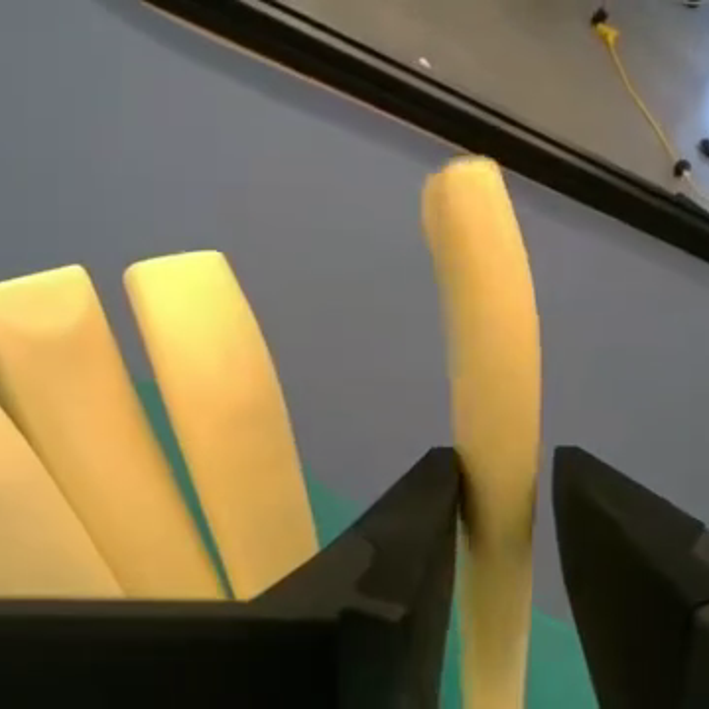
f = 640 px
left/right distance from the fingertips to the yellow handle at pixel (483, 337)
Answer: 0.4 centimetres left
